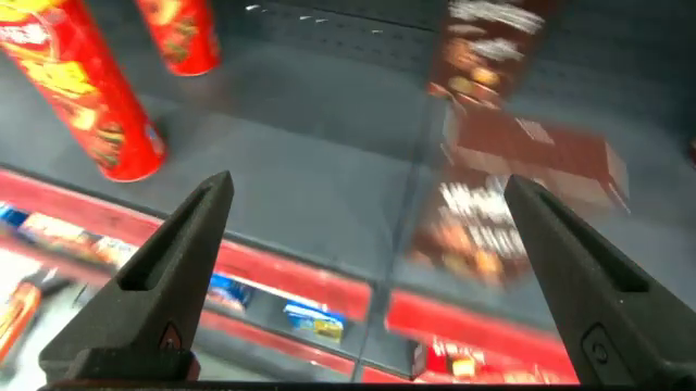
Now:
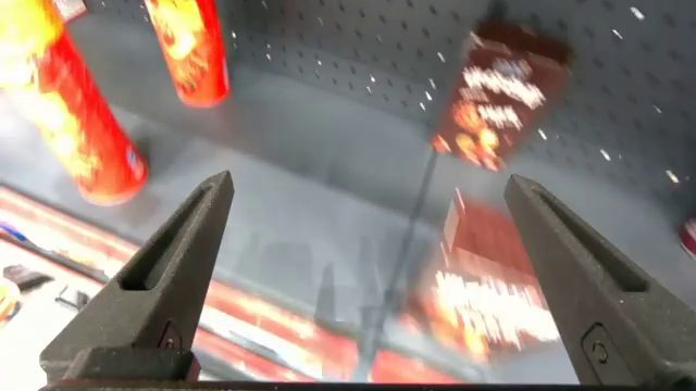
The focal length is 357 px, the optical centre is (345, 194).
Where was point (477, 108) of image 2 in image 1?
[471, 44]
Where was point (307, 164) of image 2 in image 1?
[304, 122]
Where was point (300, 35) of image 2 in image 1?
out of view
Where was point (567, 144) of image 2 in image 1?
[567, 76]
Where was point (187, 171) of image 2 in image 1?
[185, 139]
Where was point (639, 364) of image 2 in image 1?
on the gripper
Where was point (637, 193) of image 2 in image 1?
[643, 120]
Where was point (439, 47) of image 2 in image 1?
out of view
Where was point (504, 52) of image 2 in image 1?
out of view
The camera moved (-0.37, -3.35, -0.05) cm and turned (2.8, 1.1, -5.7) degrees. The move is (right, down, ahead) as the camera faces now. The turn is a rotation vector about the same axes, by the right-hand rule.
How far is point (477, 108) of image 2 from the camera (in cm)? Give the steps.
Same point in image 1: (471, 44)
Lens distortion: small
Without the rotation = (471, 44) rotated by (-2.8, -1.1, 5.7) degrees = (474, 78)
Parallax in y = 78 - 108 = -30 px
Pixels from centre = 78 - 194 = -116 px
Depth = (focal length * move down - pixels from centre * move ahead) / parallax = (357 * (-3.35) - (-116) * (-0.05)) / (-30) = (-1195.95 - 5.8) / (-30) = -1201.75 / (-30) = 40.1 cm
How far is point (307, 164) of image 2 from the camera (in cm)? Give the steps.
Same point in image 1: (304, 122)
Lens distortion: small
Without the rotation = (304, 122) rotated by (-2.8, -1.1, 5.7) degrees = (304, 136)
Parallax in y = 136 - 164 = -28 px
Pixels from centre = 136 - 194 = -58 px
Depth = (focal length * move down - pixels from centre * move ahead) / parallax = (357 * (-3.35) - (-58) * (-0.05)) / (-28) = (-1195.95 - 2.9) / (-28) = -1198.85 / (-28) = 42.8 cm
